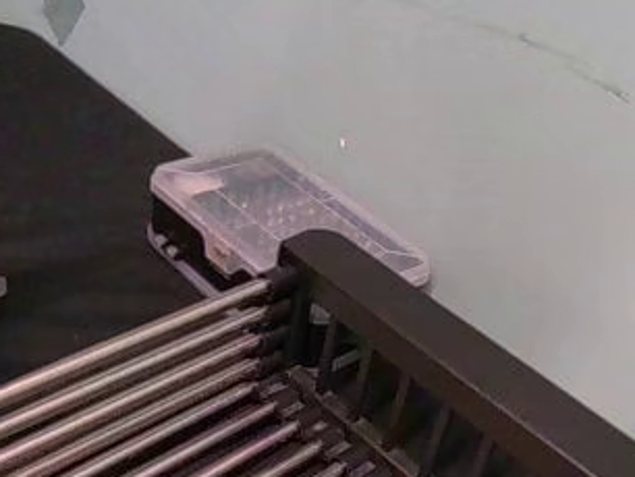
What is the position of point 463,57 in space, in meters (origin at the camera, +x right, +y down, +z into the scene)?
(0.074, -0.091, 0.422)

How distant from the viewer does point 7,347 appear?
0.43 m

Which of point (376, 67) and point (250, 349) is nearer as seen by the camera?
point (250, 349)

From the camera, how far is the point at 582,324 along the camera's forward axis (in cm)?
40.1

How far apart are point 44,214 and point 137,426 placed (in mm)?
227

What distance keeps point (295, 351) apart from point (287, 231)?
8.7 cm

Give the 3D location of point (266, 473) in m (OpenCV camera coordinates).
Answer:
(-0.023, 0.105, 0.356)

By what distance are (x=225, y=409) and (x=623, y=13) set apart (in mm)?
254

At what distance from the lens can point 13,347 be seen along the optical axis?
42.9 centimetres

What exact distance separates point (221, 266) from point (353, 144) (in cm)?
11.2

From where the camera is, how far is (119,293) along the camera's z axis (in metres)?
0.48

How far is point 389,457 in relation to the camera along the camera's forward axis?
36.5cm

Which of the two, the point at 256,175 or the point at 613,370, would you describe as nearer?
the point at 613,370

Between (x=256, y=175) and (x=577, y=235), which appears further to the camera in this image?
(x=256, y=175)

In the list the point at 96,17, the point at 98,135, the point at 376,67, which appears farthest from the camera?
the point at 96,17

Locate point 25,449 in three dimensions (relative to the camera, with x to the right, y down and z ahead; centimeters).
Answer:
(-11.2, 8.2, 31.6)

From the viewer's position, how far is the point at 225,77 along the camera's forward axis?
58.8 cm

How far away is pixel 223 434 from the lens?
0.38m

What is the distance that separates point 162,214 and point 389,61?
0.16 meters

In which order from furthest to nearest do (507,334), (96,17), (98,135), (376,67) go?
1. (96,17)
2. (98,135)
3. (376,67)
4. (507,334)

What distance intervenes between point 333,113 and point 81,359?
9.83 inches

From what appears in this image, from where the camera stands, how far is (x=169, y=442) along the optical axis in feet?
1.24

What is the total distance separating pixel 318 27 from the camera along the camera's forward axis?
503mm
